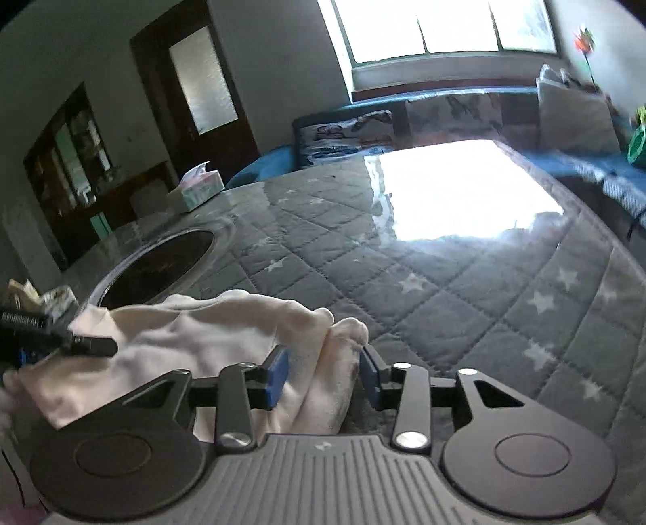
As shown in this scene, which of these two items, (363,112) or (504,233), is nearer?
(504,233)

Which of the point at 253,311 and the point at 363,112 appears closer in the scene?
the point at 253,311

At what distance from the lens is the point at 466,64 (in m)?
1.82

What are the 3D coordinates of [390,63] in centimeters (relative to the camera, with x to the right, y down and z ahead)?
(56.8, -182.1, 200.2)

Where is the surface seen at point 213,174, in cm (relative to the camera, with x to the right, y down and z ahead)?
(-26.7, -25.4, 66.3)

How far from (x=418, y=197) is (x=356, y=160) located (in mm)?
270

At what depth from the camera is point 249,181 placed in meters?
1.41

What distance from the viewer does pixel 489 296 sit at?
0.19 metres

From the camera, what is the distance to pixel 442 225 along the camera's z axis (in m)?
0.28

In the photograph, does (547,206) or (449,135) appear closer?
(547,206)

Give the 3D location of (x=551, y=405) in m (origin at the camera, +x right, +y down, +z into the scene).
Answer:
(0.118, 0.065, 0.111)

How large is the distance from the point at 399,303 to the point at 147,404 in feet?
0.58

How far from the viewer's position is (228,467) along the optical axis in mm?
46

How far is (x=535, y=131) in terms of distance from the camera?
1.39 m

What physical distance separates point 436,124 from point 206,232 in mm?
1615

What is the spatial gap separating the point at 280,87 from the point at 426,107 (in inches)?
40.37

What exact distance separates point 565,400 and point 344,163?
0.57 meters

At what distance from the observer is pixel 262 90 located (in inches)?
72.17

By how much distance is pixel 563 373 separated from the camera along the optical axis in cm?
12.1

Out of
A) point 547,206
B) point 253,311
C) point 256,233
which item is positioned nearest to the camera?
point 253,311

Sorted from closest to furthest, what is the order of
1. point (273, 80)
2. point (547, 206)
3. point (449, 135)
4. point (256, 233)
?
point (547, 206)
point (256, 233)
point (449, 135)
point (273, 80)

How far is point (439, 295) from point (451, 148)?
0.44 meters

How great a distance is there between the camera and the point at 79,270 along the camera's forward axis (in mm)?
610
